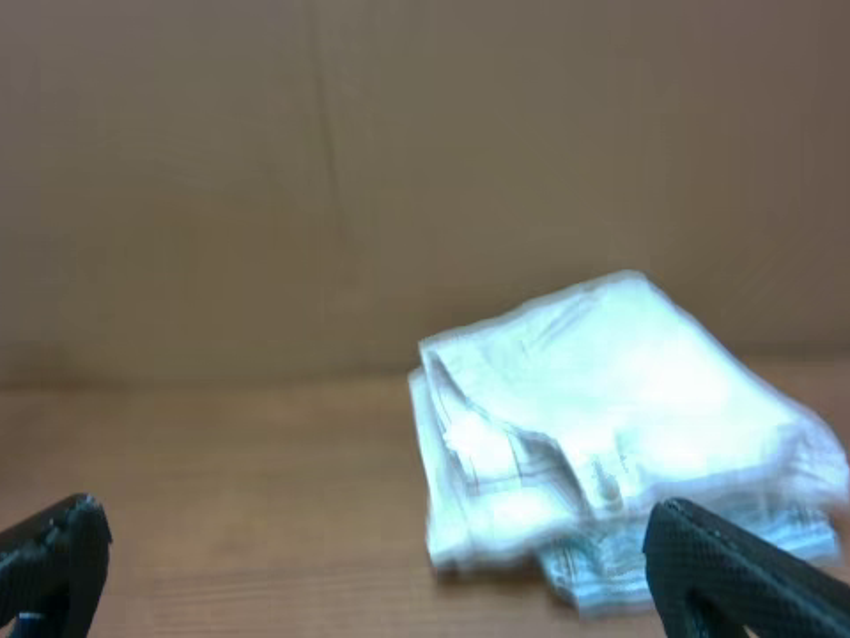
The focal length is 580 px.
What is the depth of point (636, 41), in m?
0.472
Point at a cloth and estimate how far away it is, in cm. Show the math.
Position in the image: (595, 413)
Edges: (430, 489), (786, 398)
Size in the image = √((786 − 430)² + (489 − 398)²) = 367 px
Physical size ≈ 27.7 cm
Depth = focal length × physical size ÷ size in the image = 580 × 27.7 ÷ 367 = 43.8 cm
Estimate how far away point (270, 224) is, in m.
0.593
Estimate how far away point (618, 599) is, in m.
0.369
